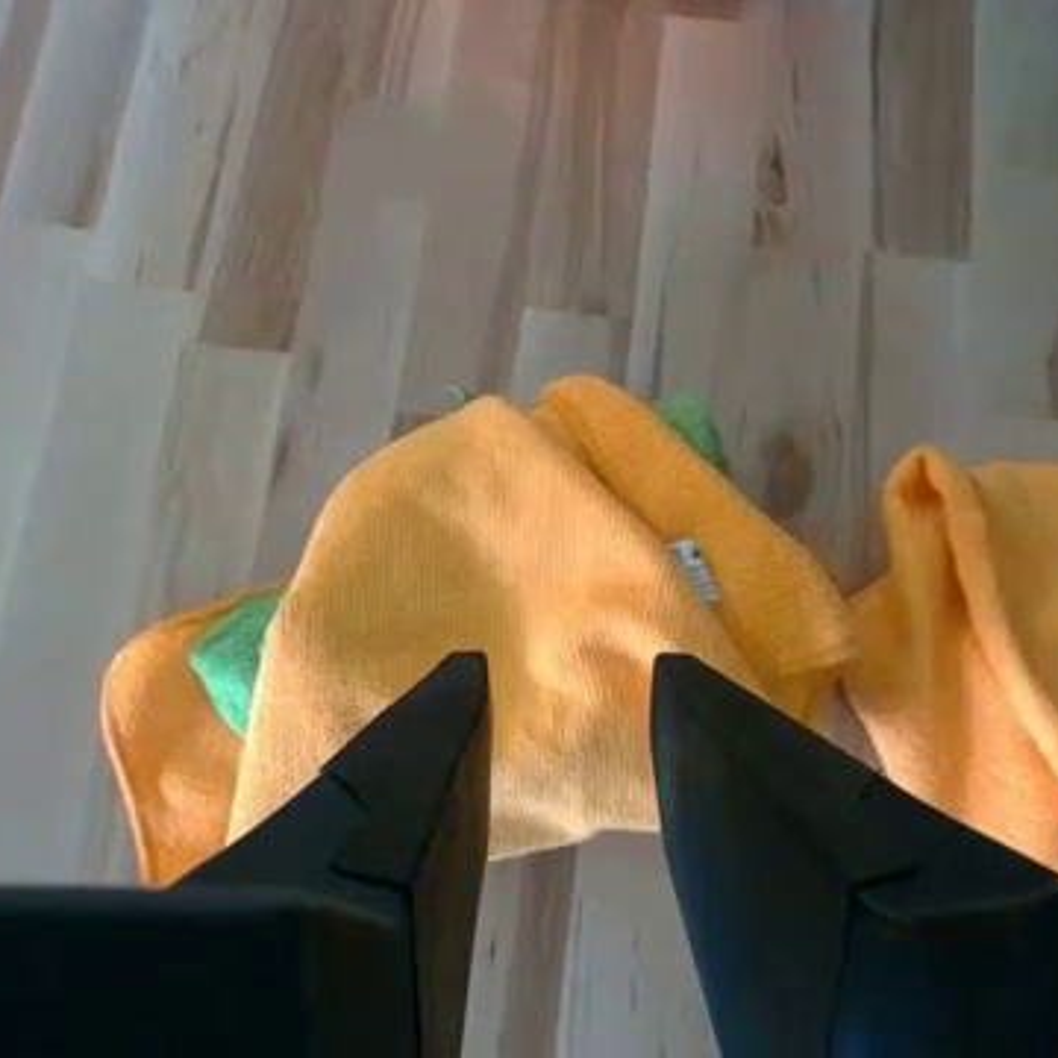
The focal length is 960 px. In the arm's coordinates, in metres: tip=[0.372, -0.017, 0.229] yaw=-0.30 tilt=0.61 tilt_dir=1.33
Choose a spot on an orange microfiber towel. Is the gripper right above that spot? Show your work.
Orange microfiber towel: at (489, 574)
Spot straight below the gripper: (556, 759)
Offset right in the picture ≈ -0.020 m
Offset up in the picture ≈ 0.059 m
Picture right, in the arm's axes = (cos(yaw), sin(yaw)) = (cos(-0.30), sin(-0.30)) = (0.955, -0.296)
Picture up, in the arm's axes = (-sin(yaw), cos(yaw)) = (0.296, 0.955)
Move = offset right × picture right + offset up × picture up = -0.020 × (0.955, -0.296) + 0.059 × (0.296, 0.955) = (-0.002, 0.062) m
Target = tip + move = (0.372, -0.017) + (-0.002, 0.062) = (0.370, 0.045) m
Length of the move = √((-0.002)² + 0.062²) = 0.062 m
Lined up (within 0.02 m)? 0.062 ≥ 0.02, so no
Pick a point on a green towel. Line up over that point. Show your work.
Green towel: at (230, 659)
Spot straight below the gripper: (556, 759)
Offset right in the picture ≈ -0.109 m
Offset up in the picture ≈ 0.035 m
Picture right, in the arm's axes = (cos(yaw), sin(yaw)) = (cos(-0.30), sin(-0.30)) = (0.955, -0.296)
Picture up, in the arm's axes = (-sin(yaw), cos(yaw)) = (0.296, 0.955)
Move = offset right × picture right + offset up × picture up = -0.109 × (0.955, -0.296) + 0.035 × (0.296, 0.955) = (-0.094, 0.066) m
Target = tip + move = (0.372, -0.017) + (-0.094, 0.066) = (0.278, 0.049) m
Length of the move = √((-0.094)² + 0.066²) = 0.115 m
Lined up before the move (within 0.02 m)? 0.115 ≥ 0.02, so no
